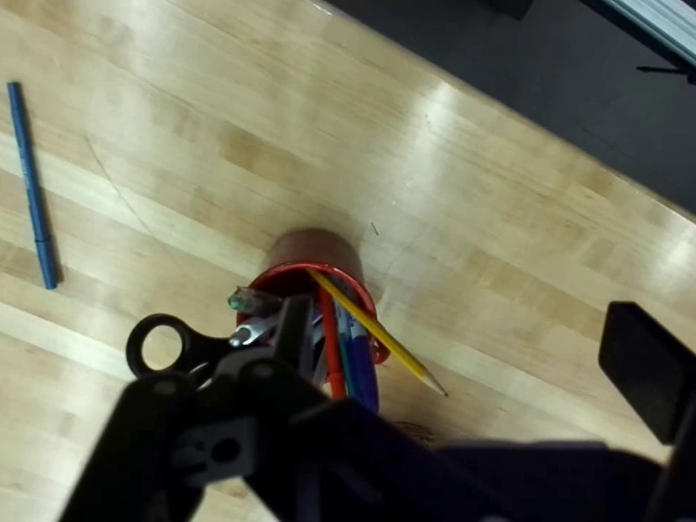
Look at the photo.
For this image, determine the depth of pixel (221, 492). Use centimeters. 49.9
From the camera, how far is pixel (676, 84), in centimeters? 128.4
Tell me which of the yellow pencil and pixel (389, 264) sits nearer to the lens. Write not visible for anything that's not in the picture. yellow pencil
